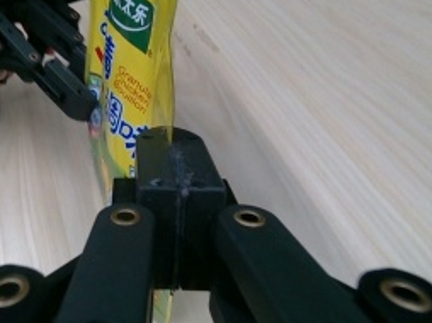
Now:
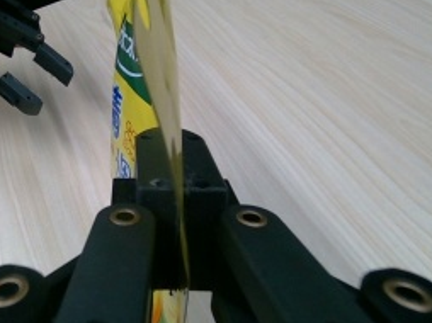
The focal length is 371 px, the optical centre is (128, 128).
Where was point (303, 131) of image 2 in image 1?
[423, 191]
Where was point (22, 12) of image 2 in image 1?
[60, 7]
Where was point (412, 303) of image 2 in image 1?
on the gripper
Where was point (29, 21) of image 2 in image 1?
[67, 18]
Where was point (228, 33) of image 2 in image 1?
[309, 46]
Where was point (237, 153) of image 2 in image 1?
[330, 214]
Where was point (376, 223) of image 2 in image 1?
out of view
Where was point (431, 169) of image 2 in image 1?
out of view
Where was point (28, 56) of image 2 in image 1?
[59, 59]
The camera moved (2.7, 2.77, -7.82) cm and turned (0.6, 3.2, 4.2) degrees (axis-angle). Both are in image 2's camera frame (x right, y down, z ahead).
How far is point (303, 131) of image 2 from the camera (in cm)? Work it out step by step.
Same point in image 1: (423, 191)
Lens distortion: small
Corrected for the turn = (423, 191) rotated by (-0.6, -3.2, -4.2) degrees = (395, 172)
Shift in x = 395 − 303 = 92 px
Pixels from centre = 395 − 128 = 267 px
Depth = (focal length × move right − pixels from centre × move ahead) / shift = (371 × 2.7 − 267 × (-7.82)) / 92 = (1001.7 − (-2087.94)) / 92 = 3089.64 / 92 = 33.6 cm
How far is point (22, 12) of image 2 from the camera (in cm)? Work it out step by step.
Same point in image 1: (60, 7)
Lens distortion: small
Corrected for the turn = (60, 7) rotated by (-0.6, -3.2, -4.2) degrees = (30, 16)
Shift in x = 30 − 22 = 8 px, too small to triangulate
Estimated depth ≈ 34.1 cm
